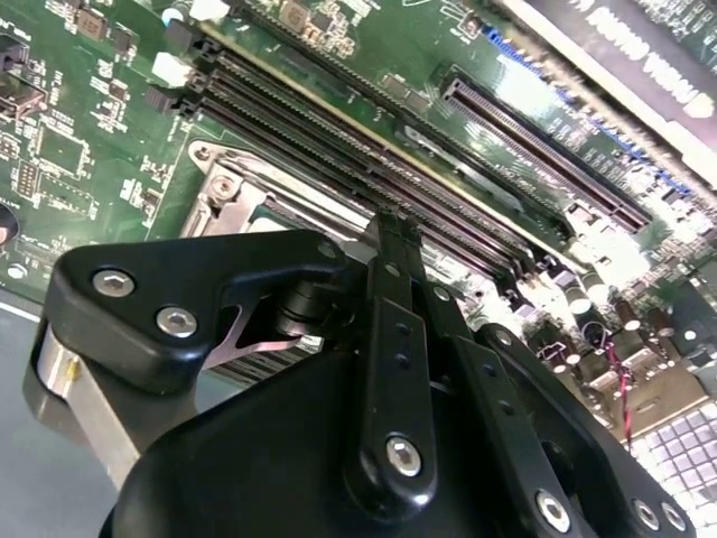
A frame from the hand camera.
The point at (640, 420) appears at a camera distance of 190 mm.
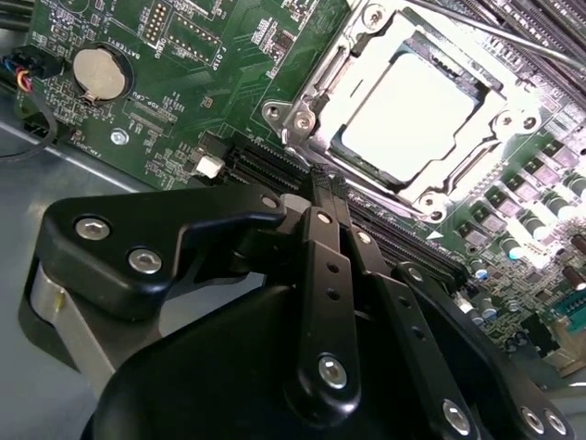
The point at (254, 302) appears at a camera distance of 80 mm.
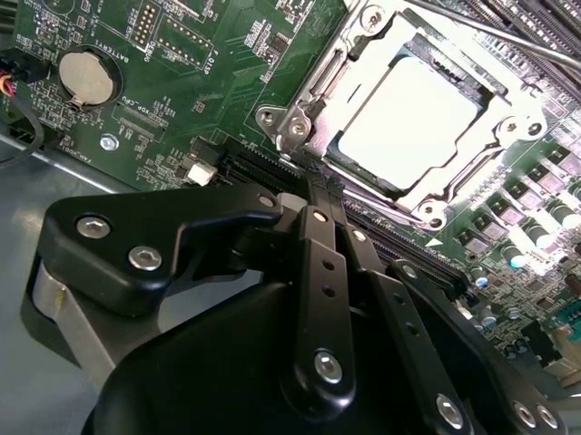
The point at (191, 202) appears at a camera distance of 95 mm.
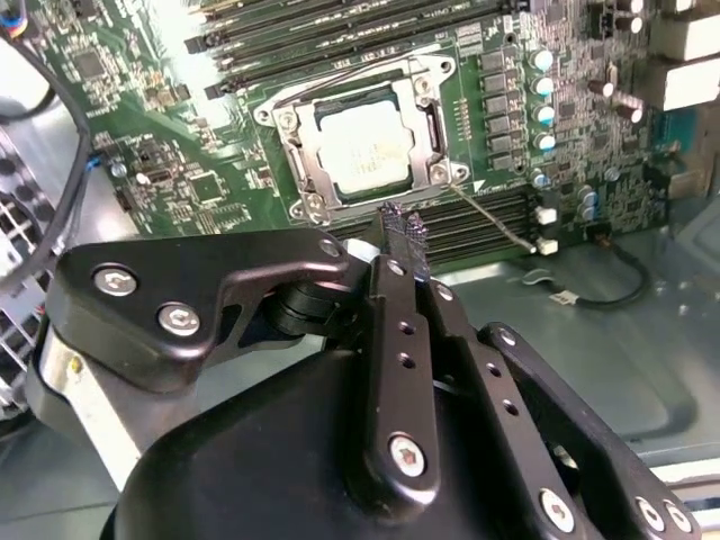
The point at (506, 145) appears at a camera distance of 231 mm.
